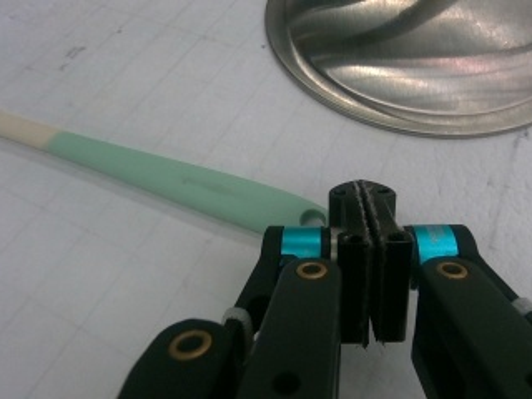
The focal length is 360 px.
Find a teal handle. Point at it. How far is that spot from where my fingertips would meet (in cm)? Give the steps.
Where the fingertips would meet: pixel (349, 226), depth ≈ 11.2 cm
Teal handle: pixel (241, 201), depth ≈ 11.9 cm
Forward = object depth - fingertip depth = 11.9 - 11.2 = 0.7 cm
Right of the fingertips ≈ -3.5 cm
Down from the fingertips ≈ -0.8 cm
Total distance = sqrt(forward^2 + right^2 + down^2) = sqrt(0.7^2 + (-3.5)^2 + (-0.8)^2) = 3.7 cm
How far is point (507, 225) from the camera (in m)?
0.112
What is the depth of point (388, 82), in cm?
13.6
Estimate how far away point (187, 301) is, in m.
0.103
